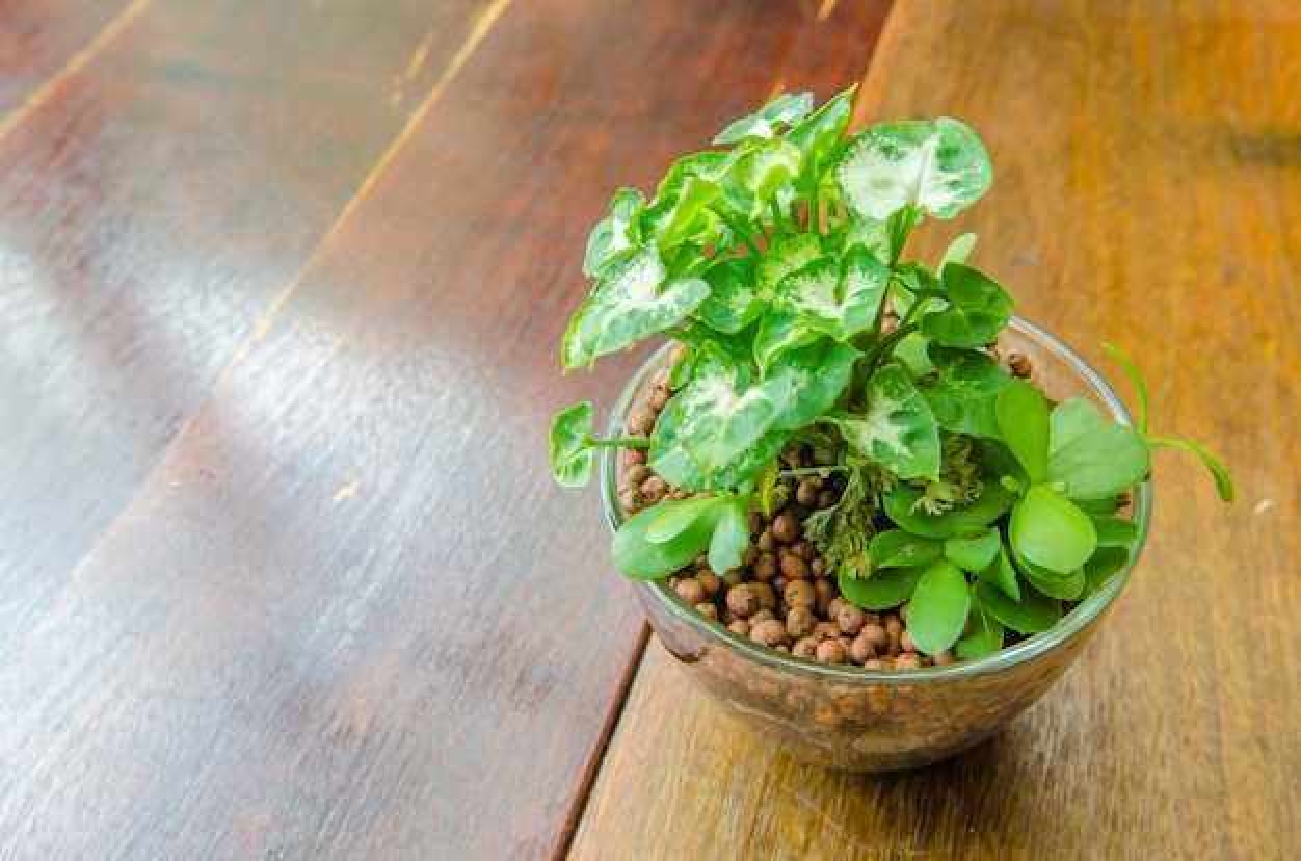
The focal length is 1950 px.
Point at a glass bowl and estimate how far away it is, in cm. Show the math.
Pixel: (880, 697)
Endpoints: (709, 697), (1146, 535)
Apparent span = √((1146 - 709)² + (697 - 535)²) = 466 px
True span ≈ 12.1 cm
Depth = focal length × true span / apparent span = 1950 × 12.1 / 466 = 50.6 cm
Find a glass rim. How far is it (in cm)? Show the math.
Pixel: (900, 674)
Endpoints: (614, 529), (1146, 541)
Apparent span = √((1146 - 614)² + (541 - 529)²) = 532 px
True span ≈ 13.4 cm
Depth = focal length × true span / apparent span = 1950 × 13.4 / 532 = 49.1 cm
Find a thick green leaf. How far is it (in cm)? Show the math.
Pixel: (913, 169)
Endpoints: (834, 175), (988, 163)
Apparent span = √((988 - 834)² + (175 - 163)²) = 154 px
True span ≈ 3.7 cm
Depth = focal length × true span / apparent span = 1950 × 3.7 / 154 = 46.9 cm
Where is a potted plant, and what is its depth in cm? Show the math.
Pixel: (851, 439)
Endpoints: (707, 152), (988, 733)
Apparent span = √((988 - 707)² + (733 - 152)²) = 645 px
True span ≈ 16.3 cm
Depth = focal length × true span / apparent span = 1950 × 16.3 / 645 = 49.3 cm
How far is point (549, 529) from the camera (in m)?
0.642
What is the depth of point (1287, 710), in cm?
57.1
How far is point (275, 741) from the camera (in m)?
0.588
